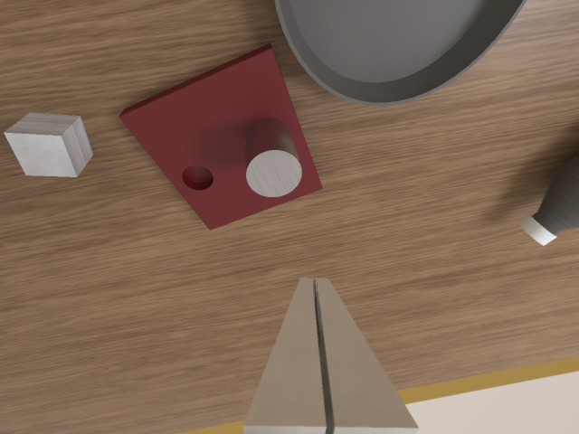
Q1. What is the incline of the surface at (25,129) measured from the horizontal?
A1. 88°

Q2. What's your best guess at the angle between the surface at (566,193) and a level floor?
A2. 85°

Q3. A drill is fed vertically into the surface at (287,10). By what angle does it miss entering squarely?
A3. 67°

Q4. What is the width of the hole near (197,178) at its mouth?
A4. 2.3 cm

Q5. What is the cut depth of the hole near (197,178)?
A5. 1.0 cm

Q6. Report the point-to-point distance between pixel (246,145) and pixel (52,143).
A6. 11.7 cm

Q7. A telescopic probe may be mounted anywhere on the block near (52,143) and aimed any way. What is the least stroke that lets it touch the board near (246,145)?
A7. 3.0 cm

